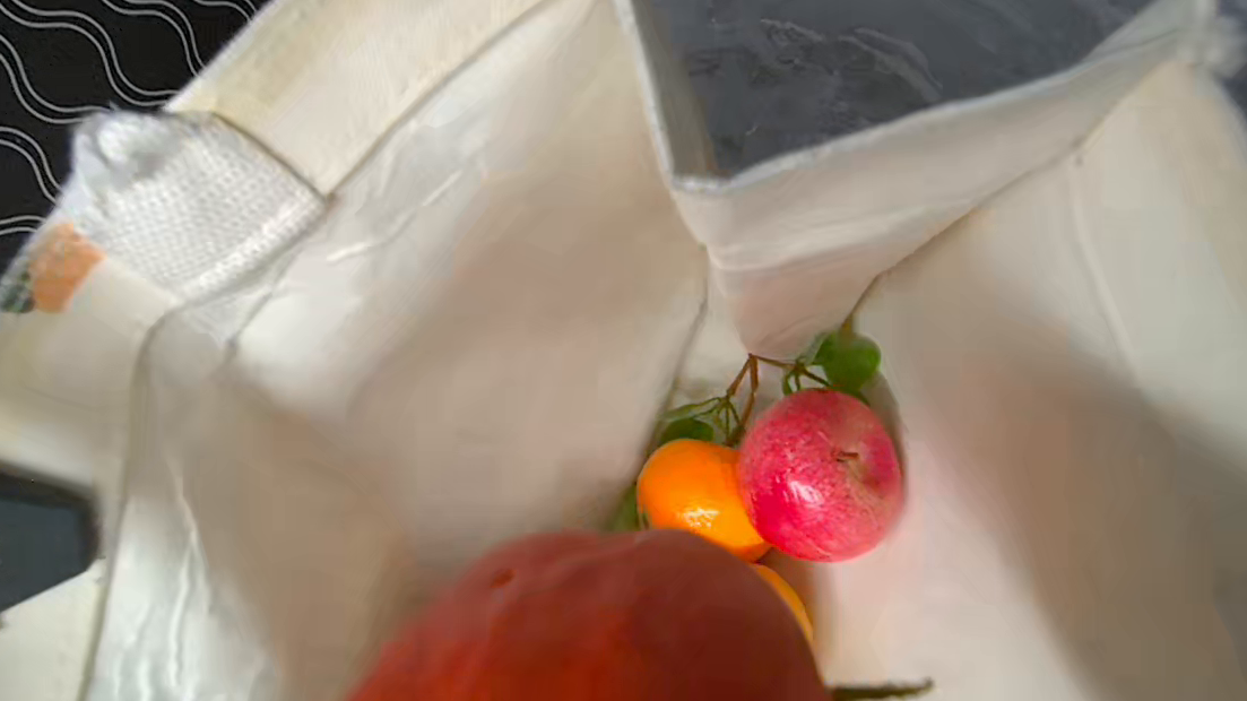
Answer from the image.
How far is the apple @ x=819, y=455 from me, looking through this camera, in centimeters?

29.4cm

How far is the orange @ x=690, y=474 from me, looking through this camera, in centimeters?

32.1cm

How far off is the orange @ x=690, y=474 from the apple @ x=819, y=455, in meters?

0.055m

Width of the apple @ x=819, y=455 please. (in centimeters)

6.3cm

